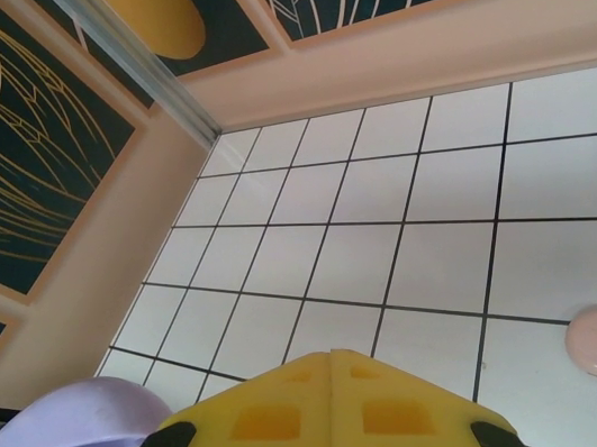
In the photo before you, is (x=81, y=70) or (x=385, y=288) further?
(x=81, y=70)

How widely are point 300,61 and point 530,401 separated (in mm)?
524

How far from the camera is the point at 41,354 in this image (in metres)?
0.64

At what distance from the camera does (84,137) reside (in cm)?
69.3

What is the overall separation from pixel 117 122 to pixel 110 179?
0.308ft

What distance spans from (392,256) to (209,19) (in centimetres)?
43.8

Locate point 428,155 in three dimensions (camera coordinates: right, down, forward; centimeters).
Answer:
(15.7, -8.2, 52.5)

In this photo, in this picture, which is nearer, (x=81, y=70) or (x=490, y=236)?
(x=490, y=236)

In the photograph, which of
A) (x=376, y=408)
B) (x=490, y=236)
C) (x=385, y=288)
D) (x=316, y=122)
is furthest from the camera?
(x=316, y=122)

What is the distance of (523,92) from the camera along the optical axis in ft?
1.64

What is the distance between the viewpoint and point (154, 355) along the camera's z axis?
1.939 ft

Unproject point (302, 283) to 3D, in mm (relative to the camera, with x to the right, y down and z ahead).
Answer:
(6, 70, 523)

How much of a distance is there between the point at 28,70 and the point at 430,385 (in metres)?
0.73

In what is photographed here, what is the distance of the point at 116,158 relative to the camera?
28.89 inches

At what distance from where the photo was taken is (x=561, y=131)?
0.45m

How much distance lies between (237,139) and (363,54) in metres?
0.28

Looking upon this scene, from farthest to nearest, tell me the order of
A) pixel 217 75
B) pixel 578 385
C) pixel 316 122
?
pixel 217 75 > pixel 316 122 > pixel 578 385

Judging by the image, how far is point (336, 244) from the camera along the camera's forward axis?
52.8 centimetres

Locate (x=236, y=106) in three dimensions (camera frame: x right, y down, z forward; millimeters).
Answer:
(-110, -210, 794)

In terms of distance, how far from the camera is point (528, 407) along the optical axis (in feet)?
1.09

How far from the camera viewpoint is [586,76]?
46.5 centimetres

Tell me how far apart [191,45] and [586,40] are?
1.796 ft

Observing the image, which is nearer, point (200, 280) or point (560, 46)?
point (560, 46)
